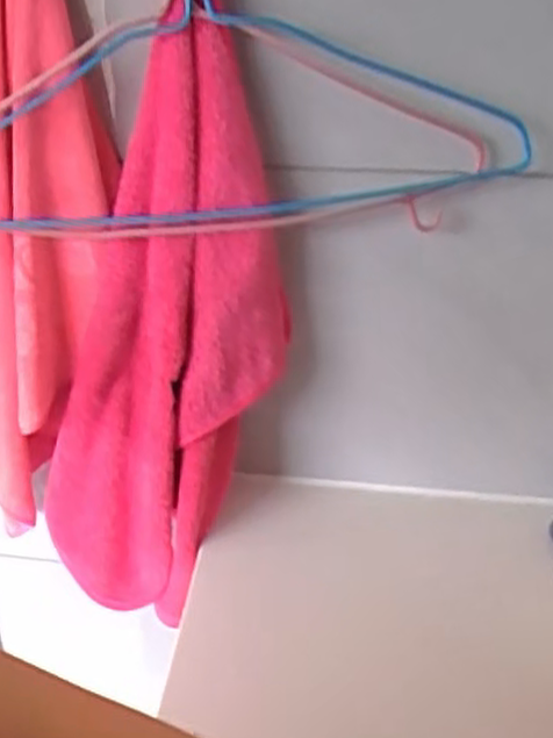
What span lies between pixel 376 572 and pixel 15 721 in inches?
16.56

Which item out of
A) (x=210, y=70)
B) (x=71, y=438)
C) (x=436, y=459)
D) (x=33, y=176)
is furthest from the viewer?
(x=436, y=459)

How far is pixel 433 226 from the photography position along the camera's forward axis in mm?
627

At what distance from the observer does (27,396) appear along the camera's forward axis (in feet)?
2.216

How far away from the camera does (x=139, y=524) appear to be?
0.697 meters

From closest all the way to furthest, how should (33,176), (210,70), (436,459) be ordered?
(210,70) < (33,176) < (436,459)

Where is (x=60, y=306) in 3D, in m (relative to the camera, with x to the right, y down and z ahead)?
(-0.164, -0.048, 0.655)

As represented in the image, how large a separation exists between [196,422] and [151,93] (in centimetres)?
23.7

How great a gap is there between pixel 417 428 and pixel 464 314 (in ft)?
0.385

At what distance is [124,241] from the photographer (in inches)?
24.26

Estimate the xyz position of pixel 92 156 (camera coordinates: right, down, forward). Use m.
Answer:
(-0.135, -0.156, 0.635)

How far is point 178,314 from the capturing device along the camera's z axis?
61.9cm

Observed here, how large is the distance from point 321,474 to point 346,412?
6.5 cm

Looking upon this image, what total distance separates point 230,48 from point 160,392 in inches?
9.70

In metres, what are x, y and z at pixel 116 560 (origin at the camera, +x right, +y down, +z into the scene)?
(-0.133, 0.159, 0.712)

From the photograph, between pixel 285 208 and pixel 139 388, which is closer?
pixel 285 208

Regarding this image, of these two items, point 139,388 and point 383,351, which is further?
point 383,351

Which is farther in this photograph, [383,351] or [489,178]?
[383,351]

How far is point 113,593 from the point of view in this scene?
72.2 centimetres

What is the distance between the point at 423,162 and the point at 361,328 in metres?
0.155

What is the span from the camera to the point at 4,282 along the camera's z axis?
0.644 metres

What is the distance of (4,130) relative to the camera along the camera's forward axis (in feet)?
1.954

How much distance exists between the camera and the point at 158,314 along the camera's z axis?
0.631 meters
